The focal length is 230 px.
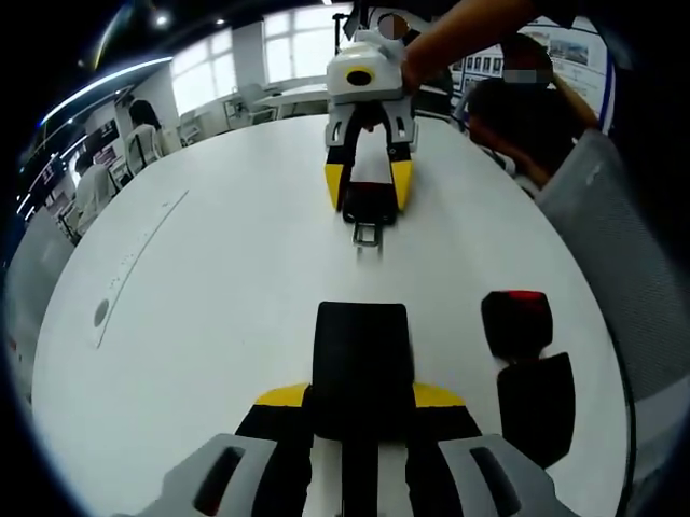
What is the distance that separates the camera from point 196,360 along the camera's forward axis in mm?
130

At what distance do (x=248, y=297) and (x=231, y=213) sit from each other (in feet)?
0.440

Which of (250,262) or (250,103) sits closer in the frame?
(250,262)

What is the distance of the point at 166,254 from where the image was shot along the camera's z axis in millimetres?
200

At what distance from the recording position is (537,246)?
197 millimetres

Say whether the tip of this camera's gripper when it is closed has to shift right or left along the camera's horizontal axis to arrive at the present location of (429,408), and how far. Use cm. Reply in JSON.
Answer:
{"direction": "right", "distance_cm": 2.6}

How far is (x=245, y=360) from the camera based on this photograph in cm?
13.3

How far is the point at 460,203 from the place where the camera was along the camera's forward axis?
0.787 feet

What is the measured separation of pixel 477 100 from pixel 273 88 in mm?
3728

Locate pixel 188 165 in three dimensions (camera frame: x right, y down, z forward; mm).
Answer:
(-410, -269, 398)

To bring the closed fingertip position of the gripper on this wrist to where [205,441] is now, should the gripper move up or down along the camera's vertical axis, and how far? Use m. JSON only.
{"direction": "down", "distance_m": 0.049}

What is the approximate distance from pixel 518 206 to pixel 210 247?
0.382 meters

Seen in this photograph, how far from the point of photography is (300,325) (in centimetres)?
14.9

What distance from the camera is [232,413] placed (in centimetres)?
11.0

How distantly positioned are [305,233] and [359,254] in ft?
0.189

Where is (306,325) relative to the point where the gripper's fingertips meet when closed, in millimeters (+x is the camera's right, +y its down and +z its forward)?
(-37, -24, 34)

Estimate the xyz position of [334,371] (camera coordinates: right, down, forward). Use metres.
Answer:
(-0.010, 0.044, 0.098)

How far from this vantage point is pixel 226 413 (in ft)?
0.358

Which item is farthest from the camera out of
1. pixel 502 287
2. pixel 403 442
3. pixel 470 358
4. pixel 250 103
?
pixel 250 103

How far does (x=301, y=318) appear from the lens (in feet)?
0.503

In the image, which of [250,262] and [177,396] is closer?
[177,396]

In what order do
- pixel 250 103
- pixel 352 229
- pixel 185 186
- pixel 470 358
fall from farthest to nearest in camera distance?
pixel 250 103 → pixel 185 186 → pixel 352 229 → pixel 470 358

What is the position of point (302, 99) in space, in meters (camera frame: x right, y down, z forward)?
(-0.429, -1.411, 1.395)

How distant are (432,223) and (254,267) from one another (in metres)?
0.172

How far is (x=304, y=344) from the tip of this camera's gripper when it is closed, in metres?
0.047

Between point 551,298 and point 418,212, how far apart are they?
0.162m

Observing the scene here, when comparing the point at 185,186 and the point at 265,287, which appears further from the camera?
the point at 185,186
